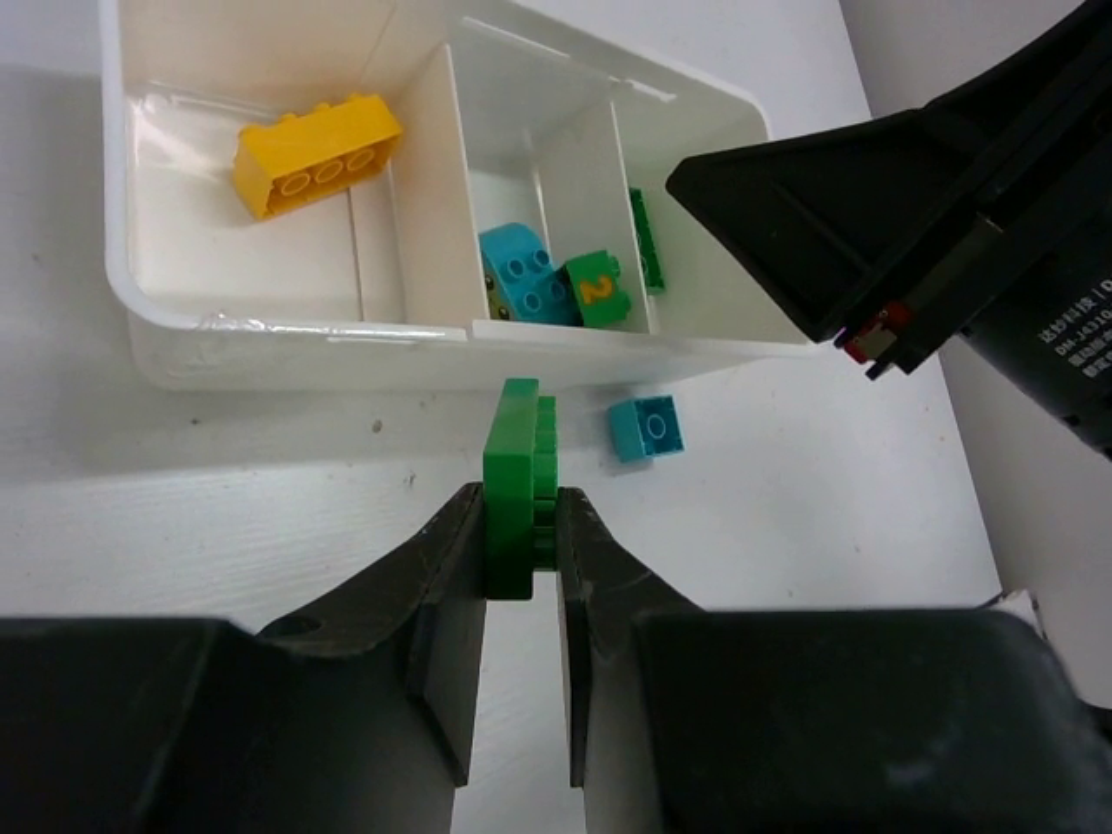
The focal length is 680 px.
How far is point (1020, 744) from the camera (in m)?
0.031
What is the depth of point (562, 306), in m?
0.308
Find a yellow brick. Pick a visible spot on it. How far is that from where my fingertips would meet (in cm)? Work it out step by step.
Where the fingertips would meet: at (533, 501), depth ≈ 14.9 cm
Yellow brick: at (299, 160), depth ≈ 25.8 cm
Forward = object depth − fingertip depth = 25.8 − 14.9 = 10.9 cm
Right of the fingertips ≈ -9.4 cm
Down from the fingertips ≈ -11.8 cm
Straight-line distance = √(forward² + right² + down²) = √(10.9² + (-9.4)² + (-11.8)²) = 18.6 cm
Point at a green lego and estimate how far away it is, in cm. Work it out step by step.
Position in the image: (603, 303)
Edges: (576, 296), (617, 282)
Apparent size = √((617 − 576)² + (296 − 282)²) = 43 px
Physical size ≈ 2.0 cm
Distance from the camera = focal length × physical size / apparent size = 680 × 2.0 / 43 = 31.6 cm
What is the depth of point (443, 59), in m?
0.269
